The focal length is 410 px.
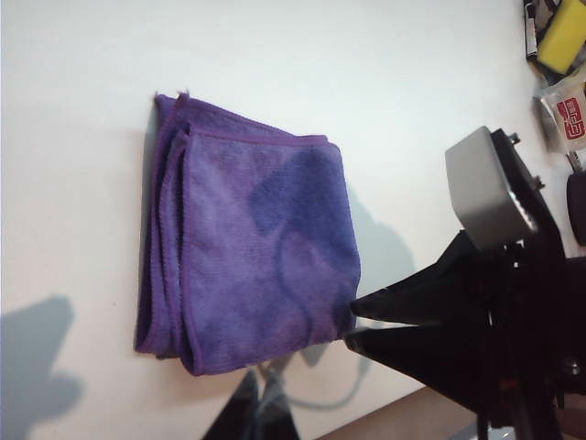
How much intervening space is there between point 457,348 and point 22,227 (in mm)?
215

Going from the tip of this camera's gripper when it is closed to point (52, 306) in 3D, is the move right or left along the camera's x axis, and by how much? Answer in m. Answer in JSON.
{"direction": "left", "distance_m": 0.108}

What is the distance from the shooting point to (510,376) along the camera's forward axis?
18.1 centimetres

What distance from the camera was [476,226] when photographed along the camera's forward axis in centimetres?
18.3

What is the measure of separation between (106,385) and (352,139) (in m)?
0.27

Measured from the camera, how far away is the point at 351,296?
0.29 meters

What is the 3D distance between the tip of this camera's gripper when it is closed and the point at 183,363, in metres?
0.14

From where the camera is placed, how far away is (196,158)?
0.24 metres

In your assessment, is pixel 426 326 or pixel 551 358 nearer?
pixel 551 358

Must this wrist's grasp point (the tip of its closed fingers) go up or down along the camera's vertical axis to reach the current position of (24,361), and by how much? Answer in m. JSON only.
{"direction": "down", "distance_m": 0.025}

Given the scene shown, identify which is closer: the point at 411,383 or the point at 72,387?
the point at 72,387

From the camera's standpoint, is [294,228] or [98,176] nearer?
[98,176]

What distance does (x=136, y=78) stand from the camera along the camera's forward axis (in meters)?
0.24

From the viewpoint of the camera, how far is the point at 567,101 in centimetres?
69.7

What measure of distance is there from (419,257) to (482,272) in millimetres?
189

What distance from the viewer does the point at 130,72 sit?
0.776 feet

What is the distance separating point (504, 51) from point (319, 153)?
51.5 cm

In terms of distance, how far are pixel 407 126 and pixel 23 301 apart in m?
0.37

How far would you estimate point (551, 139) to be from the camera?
0.74 m

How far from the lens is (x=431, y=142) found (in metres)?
0.47

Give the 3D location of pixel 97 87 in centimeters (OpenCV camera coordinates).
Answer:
(-10.9, -7.1, 22.3)

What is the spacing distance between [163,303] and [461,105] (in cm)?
45.4

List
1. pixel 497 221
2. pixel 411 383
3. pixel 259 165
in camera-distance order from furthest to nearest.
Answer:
pixel 411 383, pixel 259 165, pixel 497 221

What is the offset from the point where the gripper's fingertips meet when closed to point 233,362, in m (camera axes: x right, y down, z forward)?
(-0.026, 0.037, 0.127)

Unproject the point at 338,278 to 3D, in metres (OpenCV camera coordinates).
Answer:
(0.026, 0.040, 0.292)

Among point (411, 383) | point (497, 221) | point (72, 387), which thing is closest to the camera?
point (497, 221)

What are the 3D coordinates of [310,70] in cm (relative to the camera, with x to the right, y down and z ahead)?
(0.8, -12.4, 34.1)
